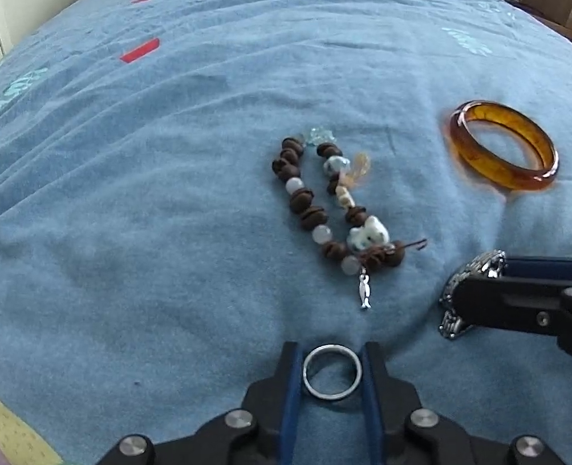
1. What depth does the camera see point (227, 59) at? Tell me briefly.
Along the camera's viewing axis, point (227, 59) is 24.5 centimetres out.
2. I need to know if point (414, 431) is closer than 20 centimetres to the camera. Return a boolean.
True
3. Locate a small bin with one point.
This image doesn't seem to have a small bin in it.
